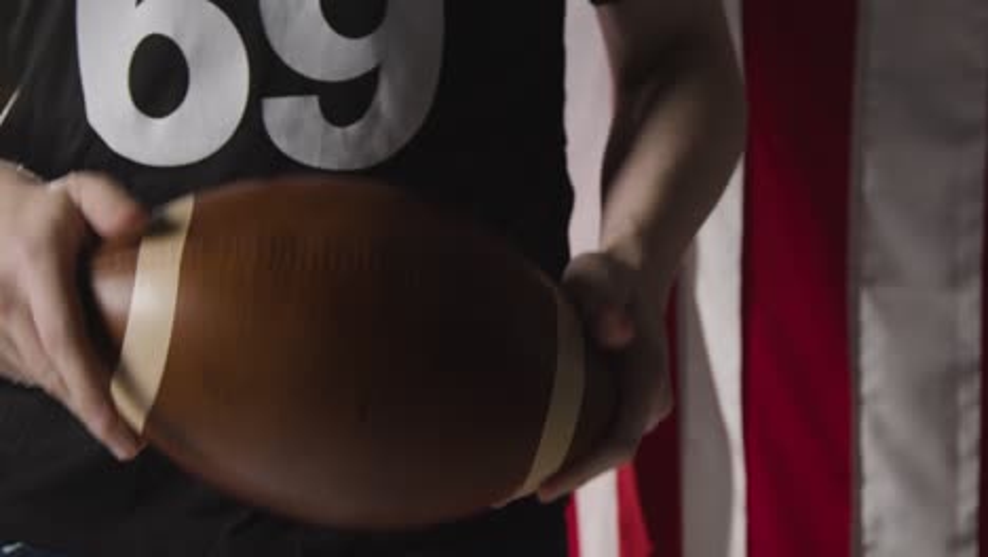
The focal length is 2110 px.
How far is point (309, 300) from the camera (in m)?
1.040
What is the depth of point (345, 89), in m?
1.227
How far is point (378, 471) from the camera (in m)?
1.061
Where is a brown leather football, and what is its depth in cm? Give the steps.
Position in the image: (343, 355)
Opposite edges: (93, 292), (609, 414)
Size in pixels = √((609 − 93)² + (414 − 292)²) = 530 px
Real size ≈ 26.5 cm
Distance from the camera = focal length × real size / size in pixels = 2110 × 26.5 / 530 = 105.5 cm
